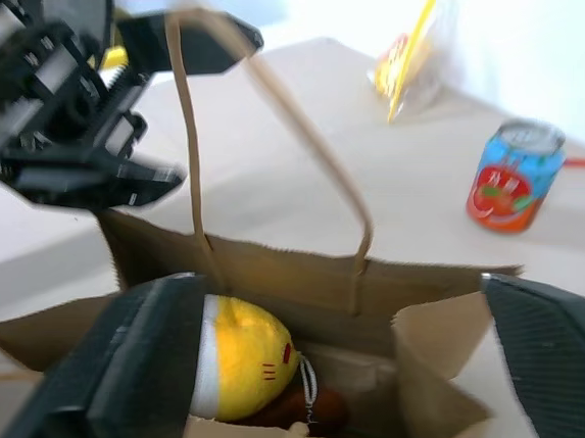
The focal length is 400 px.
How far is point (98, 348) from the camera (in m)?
0.062
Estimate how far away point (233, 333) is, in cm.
21.7
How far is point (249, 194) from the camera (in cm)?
43.5
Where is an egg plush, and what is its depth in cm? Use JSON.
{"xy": [247, 365], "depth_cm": 21.4}
